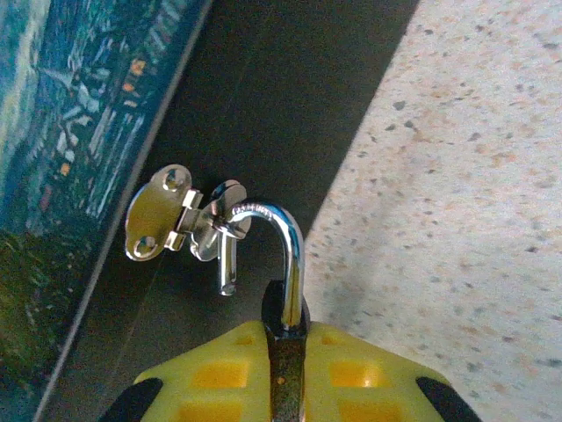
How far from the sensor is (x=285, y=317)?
0.274 feet

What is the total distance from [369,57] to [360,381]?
0.106m

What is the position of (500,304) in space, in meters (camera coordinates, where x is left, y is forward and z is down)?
(-0.067, 0.105, 0.028)

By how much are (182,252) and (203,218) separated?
0.011 m

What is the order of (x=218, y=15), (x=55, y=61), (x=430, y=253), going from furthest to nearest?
(x=430, y=253)
(x=55, y=61)
(x=218, y=15)

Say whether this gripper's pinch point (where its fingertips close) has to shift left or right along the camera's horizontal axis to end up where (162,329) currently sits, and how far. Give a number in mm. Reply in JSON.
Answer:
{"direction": "left", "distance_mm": 34}

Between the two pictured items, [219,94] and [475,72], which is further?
[475,72]

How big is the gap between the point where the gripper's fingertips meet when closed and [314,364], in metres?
0.025

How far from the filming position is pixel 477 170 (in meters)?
0.114

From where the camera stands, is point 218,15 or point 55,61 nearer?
point 218,15

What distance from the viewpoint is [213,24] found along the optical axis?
7.1 centimetres

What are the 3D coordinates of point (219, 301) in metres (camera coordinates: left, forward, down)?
(0.020, 0.110, 0.028)

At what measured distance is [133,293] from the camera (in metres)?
0.081

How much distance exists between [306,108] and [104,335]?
0.082m

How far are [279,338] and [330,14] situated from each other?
90mm

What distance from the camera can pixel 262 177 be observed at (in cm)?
10.2

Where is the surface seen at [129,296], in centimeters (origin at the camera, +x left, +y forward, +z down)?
(3.6, 8.1, 1.9)

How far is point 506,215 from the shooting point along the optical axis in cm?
10.8

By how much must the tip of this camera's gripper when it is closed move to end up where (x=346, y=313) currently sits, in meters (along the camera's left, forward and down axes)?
(-0.023, 0.036, 0.003)

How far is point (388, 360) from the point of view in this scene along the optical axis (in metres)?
0.070

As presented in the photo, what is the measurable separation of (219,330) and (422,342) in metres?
0.068

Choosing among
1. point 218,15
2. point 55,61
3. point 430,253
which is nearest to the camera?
point 218,15

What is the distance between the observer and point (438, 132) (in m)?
0.122

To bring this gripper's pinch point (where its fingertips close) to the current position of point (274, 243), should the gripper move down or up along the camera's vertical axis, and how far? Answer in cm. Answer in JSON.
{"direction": "up", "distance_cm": 2.5}

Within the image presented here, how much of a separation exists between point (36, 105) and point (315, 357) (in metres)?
0.102

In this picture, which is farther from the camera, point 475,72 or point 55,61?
point 475,72

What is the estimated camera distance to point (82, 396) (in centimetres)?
8.0
